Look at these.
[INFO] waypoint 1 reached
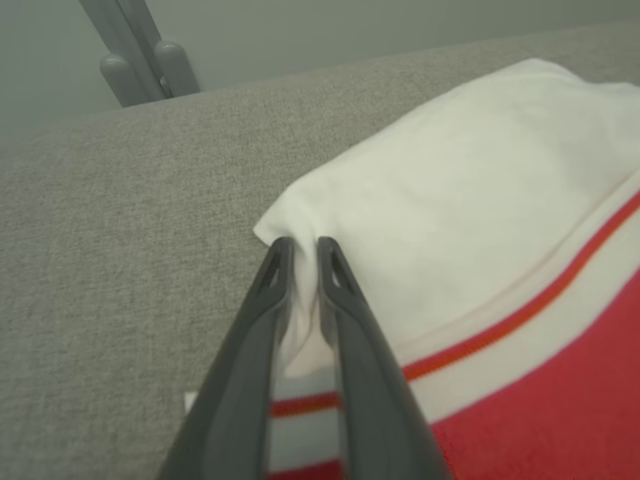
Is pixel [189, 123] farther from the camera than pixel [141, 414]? yep
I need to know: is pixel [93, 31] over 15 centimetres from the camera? yep
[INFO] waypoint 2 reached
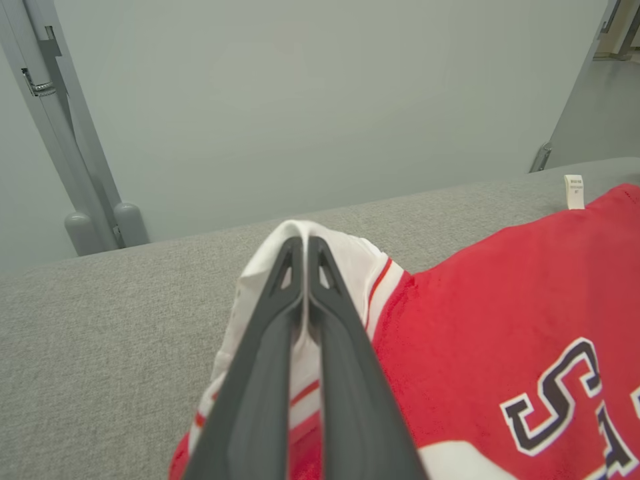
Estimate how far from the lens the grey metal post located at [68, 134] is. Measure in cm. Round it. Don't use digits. forty centimetres
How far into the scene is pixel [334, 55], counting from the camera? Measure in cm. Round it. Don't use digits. forty-eight centimetres
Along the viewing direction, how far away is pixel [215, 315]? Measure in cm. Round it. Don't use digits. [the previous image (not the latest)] nine centimetres
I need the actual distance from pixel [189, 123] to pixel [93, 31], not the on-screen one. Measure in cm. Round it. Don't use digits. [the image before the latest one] thirty-two centimetres
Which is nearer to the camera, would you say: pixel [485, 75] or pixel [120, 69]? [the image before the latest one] pixel [485, 75]
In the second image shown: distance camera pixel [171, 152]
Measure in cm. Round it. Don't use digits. forty-seven centimetres
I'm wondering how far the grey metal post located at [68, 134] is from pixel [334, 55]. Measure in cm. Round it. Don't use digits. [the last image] thirty-nine centimetres
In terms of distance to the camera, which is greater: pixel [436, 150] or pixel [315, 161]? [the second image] pixel [436, 150]
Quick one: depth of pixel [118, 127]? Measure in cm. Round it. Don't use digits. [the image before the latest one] fourteen centimetres
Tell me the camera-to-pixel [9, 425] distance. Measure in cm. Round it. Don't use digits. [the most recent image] thirteen centimetres
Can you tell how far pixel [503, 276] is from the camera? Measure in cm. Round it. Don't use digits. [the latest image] twenty centimetres
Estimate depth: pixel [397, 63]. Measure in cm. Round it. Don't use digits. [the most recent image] fifty-three centimetres
